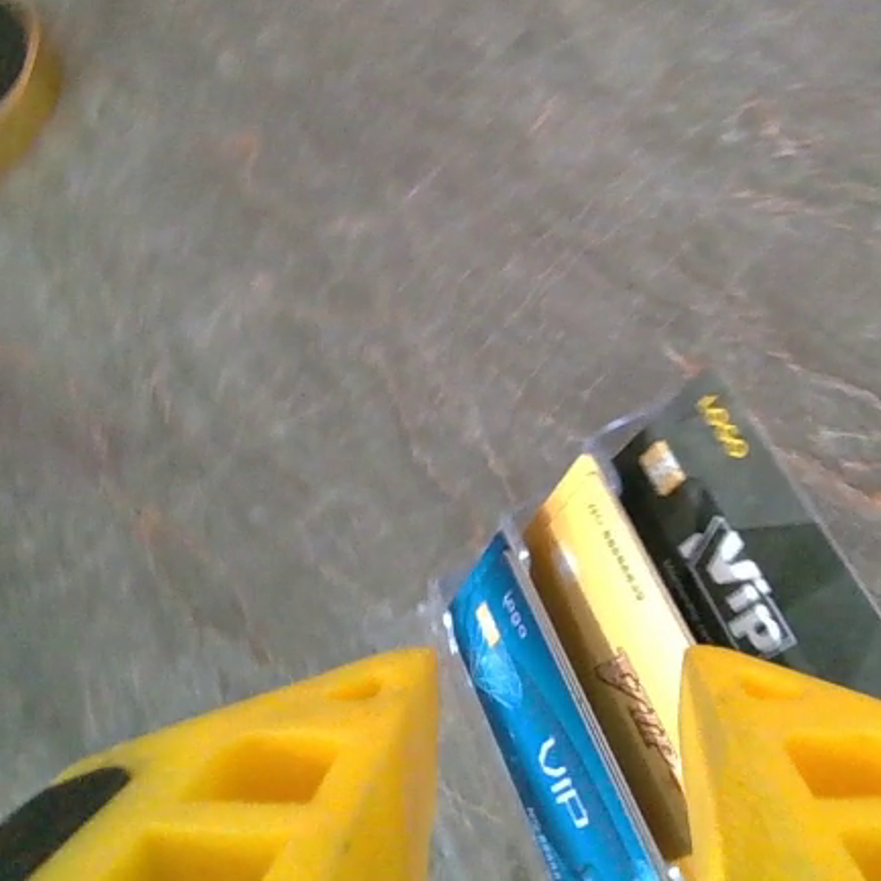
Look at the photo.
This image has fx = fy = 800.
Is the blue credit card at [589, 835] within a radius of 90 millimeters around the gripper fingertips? No
